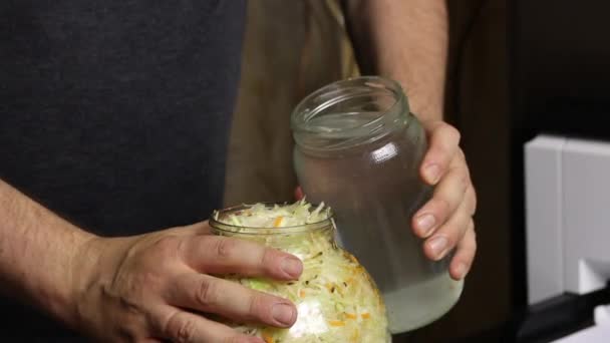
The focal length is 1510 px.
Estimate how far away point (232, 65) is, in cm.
133.6
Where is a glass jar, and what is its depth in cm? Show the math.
Location: (373, 190)
Edges: (333, 83), (425, 324)
Span in the image = √((425 - 333)² + (324 - 83)²) = 258 px
True span ≈ 16.5 cm
Depth = focal length × true span / span in the image = 1510 × 16.5 / 258 = 96.6 cm
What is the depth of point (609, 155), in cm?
123.6
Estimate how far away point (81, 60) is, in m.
1.216
